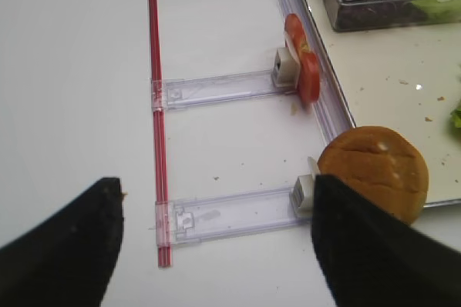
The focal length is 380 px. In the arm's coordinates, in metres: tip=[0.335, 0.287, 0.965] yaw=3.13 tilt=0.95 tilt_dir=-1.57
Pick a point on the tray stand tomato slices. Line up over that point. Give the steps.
Tray stand tomato slices: at (305, 64)
Going straight down, the gripper lands at: (218, 298)
Error right in the image ≈ 0.083 m
Error up in the image ≈ 0.187 m
Image right, in the arm's axes = (cos(yaw), sin(yaw)) = (cos(3.13), sin(3.13)) = (-1.000, 0.012)
Image up, in the arm's axes = (-sin(yaw), cos(yaw)) = (-0.012, -1.000)
Move = error right × image right + error up × image up = 0.083 × (-1.000, 0.012) + 0.187 × (-0.012, -1.000) = (-0.085, -0.186) m
New position = tip + move = (0.335, 0.287) + (-0.085, -0.186) = (0.250, 0.101) m
Length of the move = √((-0.085)² + (-0.186)²) = 0.205 m
Already lined up (within 0.02 m)? 0.205 ≥ 0.02, so no
